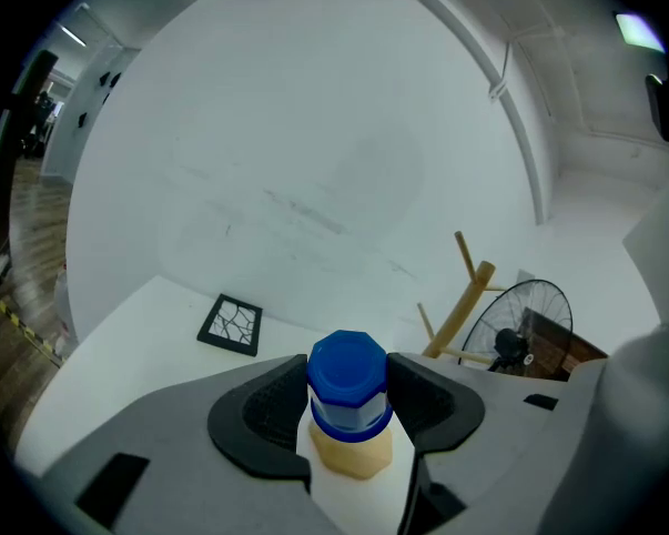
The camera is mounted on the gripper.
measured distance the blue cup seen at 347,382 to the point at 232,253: 14.9 inches.
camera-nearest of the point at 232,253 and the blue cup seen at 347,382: The blue cup seen at 347,382.
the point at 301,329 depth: 18.0 inches.
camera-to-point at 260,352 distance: 11.9 inches.
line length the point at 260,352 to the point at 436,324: 29.8 inches.
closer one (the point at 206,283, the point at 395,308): The point at 206,283.
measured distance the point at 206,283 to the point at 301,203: 11.6 inches.
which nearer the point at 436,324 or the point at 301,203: The point at 301,203.
